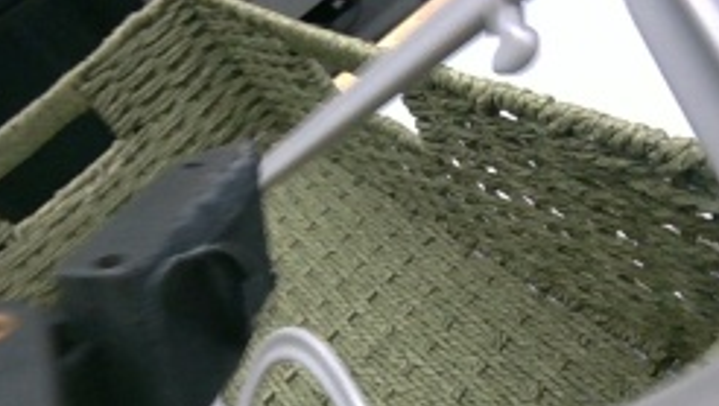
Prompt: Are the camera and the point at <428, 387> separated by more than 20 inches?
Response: No

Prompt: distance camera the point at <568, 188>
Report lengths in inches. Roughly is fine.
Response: 7

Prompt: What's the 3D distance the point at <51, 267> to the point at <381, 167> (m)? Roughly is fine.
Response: 0.22

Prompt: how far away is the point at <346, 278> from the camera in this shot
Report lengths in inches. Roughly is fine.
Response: 13

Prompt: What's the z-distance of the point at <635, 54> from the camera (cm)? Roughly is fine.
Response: 35

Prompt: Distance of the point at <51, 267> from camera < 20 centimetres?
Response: No

